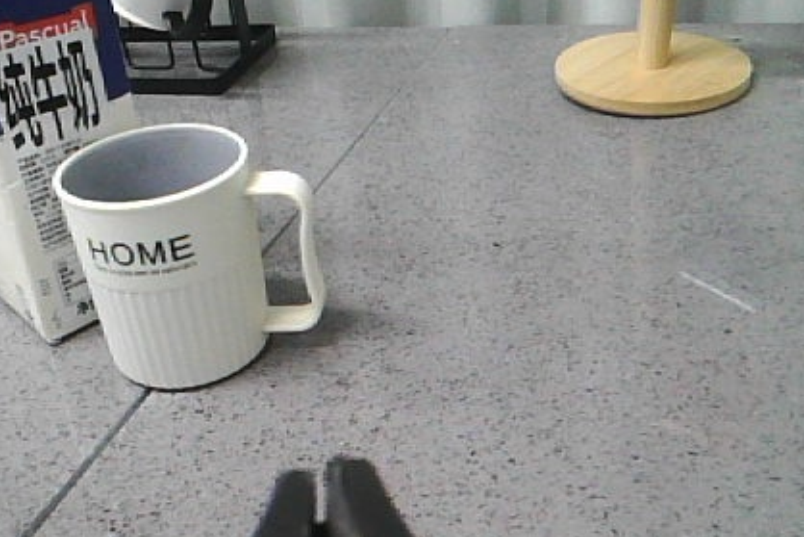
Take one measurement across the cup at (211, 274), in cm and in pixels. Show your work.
Physical size ≈ 11.0 cm
Edge pixels: (160, 125), (243, 365)
Size in pixels = √((243 − 160)² + (365 − 125)²) = 254 px
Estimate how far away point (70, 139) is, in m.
0.42
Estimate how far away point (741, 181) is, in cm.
49.7
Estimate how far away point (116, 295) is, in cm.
37.7
